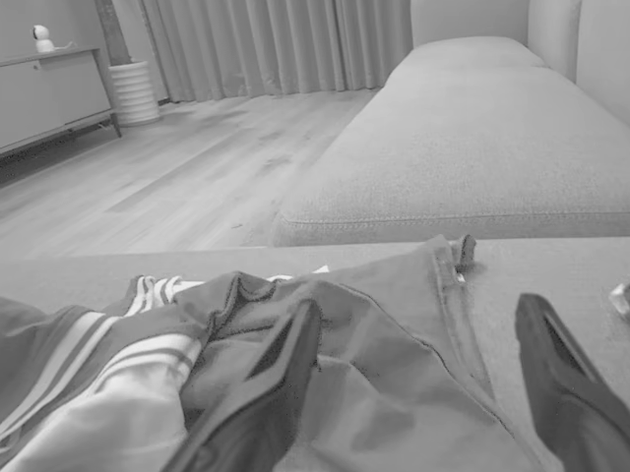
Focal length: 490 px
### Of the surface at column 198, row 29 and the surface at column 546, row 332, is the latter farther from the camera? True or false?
False.

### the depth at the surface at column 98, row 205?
6.5 ft.

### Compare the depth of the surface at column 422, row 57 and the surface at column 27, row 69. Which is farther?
The surface at column 27, row 69.

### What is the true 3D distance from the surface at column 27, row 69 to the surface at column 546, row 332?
9.5 ft.

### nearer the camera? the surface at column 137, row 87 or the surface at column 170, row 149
The surface at column 170, row 149.

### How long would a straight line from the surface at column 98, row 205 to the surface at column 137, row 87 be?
5.4 ft.

